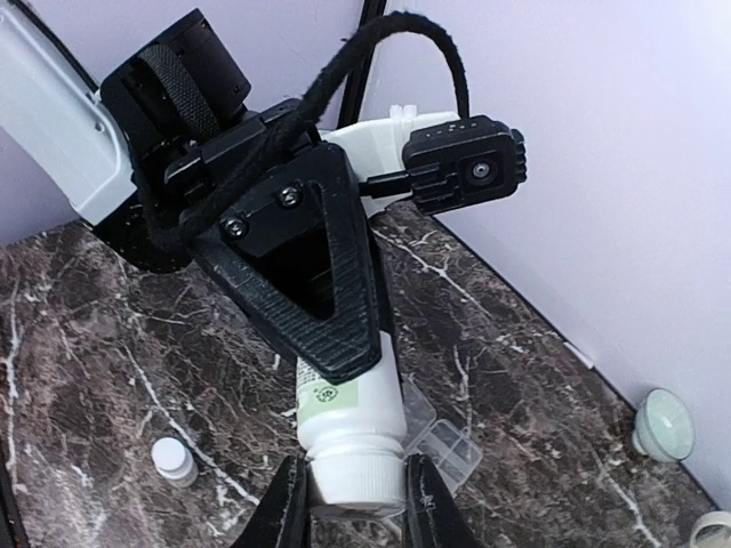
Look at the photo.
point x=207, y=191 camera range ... 14.0cm.
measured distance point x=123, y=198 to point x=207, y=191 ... 10.0cm.
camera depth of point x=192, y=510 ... 28.9cm.
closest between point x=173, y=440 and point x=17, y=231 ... Point x=173, y=440.
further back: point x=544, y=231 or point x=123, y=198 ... Point x=544, y=231.
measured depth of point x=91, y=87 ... 17.7cm.
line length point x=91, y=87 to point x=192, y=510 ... 34.3cm.
